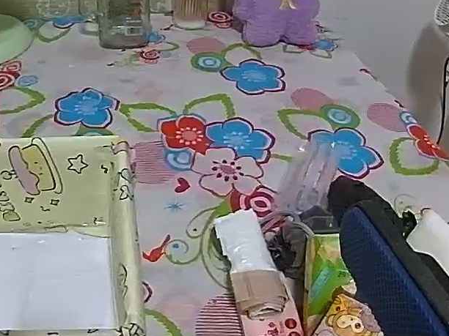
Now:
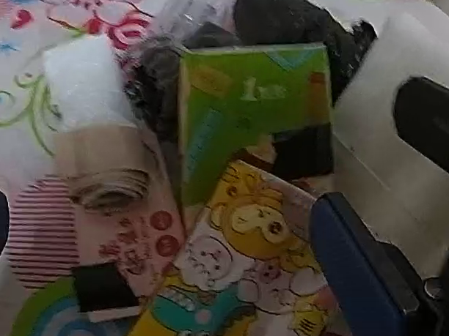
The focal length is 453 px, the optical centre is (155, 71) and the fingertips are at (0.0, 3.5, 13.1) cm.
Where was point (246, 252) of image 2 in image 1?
out of view
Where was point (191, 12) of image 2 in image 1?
[303, 194]
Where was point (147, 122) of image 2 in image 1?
[280, 267]
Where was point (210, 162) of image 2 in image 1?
[323, 293]
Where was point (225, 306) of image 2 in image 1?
out of view
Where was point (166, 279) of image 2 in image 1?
out of view
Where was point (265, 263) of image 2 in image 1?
out of view
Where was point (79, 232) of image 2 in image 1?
[245, 330]
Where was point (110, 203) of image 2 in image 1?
[265, 314]
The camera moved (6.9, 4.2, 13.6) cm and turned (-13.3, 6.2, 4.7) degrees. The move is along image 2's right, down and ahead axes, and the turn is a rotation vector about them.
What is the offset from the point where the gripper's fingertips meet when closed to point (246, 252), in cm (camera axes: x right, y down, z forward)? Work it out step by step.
Match in image 1: out of view, so can't triangulate
Depth by eye ≈ 12.0 cm
Right of the camera ≈ 2.6 cm
Down from the camera ≈ 5.2 cm
From the fingertips = (right, down, depth) - fingertips = (2.6, 5.2, 12.0) - (0.0, 3.5, 13.1) = (2.6, 1.7, -1.1) cm
Would closing now pinch that exact spot? maybe
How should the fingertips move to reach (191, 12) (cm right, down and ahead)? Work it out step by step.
Match in image 1: (303, 194)
Lens distortion: too large to triangulate
Depth by eye ≈ 24.7 cm
Right of the camera = (x - centre x) * depth / focal length = (191 - 155) * 24.7 / 453 = 2.0 cm
Down from the camera = (y - centre y) * depth / focal length = (12 - 71) * 24.7 / 453 = -3.2 cm
From the fingertips = (right, down, depth) - fingertips = (2.0, -3.2, 24.7) - (0.0, 3.5, 13.1) = (2.0, -6.7, 11.6) cm
Would closing now pinch that exact spot? no
